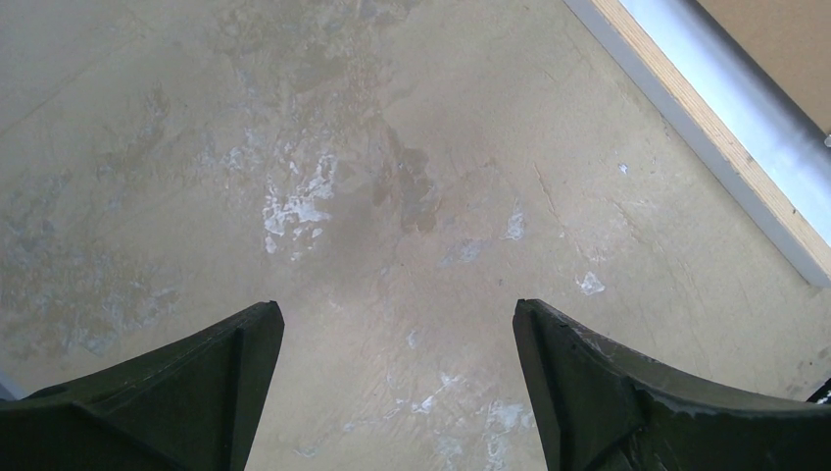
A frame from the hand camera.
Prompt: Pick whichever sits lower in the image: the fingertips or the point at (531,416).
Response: The point at (531,416) is lower in the image.

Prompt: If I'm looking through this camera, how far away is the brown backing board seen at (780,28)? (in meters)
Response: The camera is 0.298 m from the brown backing board seen at (780,28).

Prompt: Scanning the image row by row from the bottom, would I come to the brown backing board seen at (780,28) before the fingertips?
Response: No.

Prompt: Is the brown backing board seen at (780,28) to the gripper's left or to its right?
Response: Going by the photo, right.

